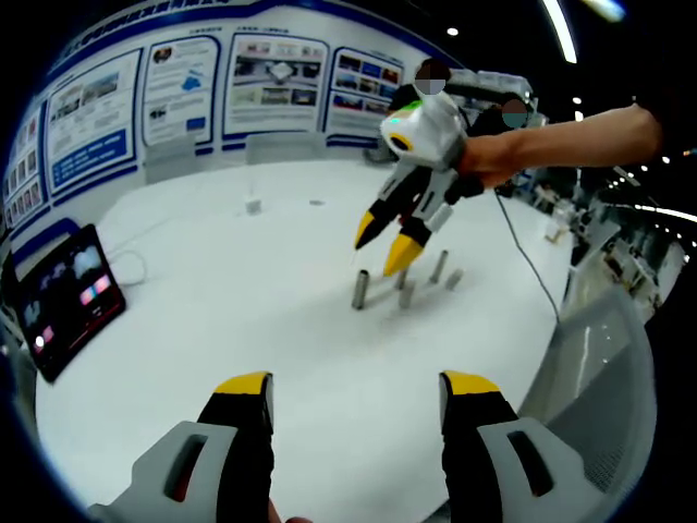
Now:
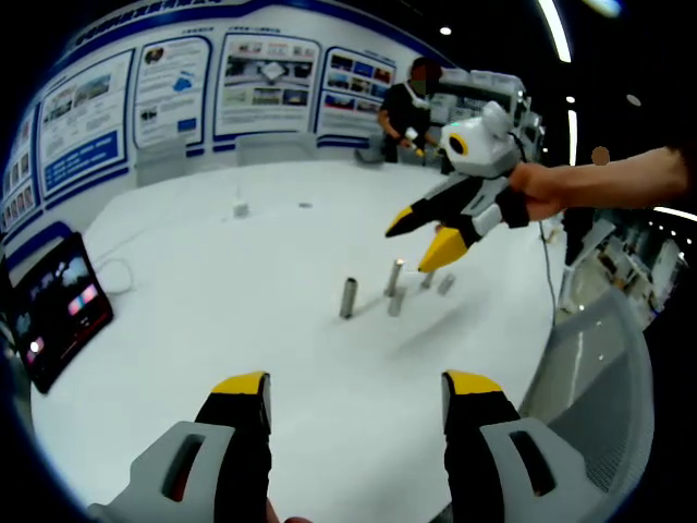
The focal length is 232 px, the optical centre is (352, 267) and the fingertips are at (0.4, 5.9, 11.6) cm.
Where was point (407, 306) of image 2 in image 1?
[415, 299]
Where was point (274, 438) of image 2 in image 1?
[276, 438]
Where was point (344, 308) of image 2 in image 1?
[356, 299]
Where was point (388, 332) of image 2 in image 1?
[397, 324]
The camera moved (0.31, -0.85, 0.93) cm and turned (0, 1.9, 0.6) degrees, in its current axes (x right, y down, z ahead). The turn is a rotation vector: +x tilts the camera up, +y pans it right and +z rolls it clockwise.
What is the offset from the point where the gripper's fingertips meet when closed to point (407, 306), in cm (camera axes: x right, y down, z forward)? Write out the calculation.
Match in image 1: (415, 299)
Lens distortion: small
With the camera's turn undone = (415, 299) rotated by (0, -1.9, -0.6) degrees = (407, 298)
Parallax in y = 298 - 306 = -8 px, too small to triangulate
Depth ≈ 31.7 cm
Right of the camera ≈ 7.6 cm
Down from the camera ≈ 5.6 cm
Offset = (right, down, depth) - fingertips = (7.6, 5.6, 31.7) - (0.4, 5.9, 11.6) = (7.2, -0.3, 20.1) cm
Between the fingers? no
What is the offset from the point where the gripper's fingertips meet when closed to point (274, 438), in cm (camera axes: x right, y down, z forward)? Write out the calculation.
Match in image 1: (276, 438)
Lens distortion: too large to triangulate
Depth ≈ 15.2 cm
Right of the camera ≈ -6.8 cm
Down from the camera ≈ 14.9 cm
Offset = (right, down, depth) - fingertips = (-6.8, 14.9, 15.2) - (0.4, 5.9, 11.6) = (-7.2, 9.0, 3.6) cm
Between the fingers? no
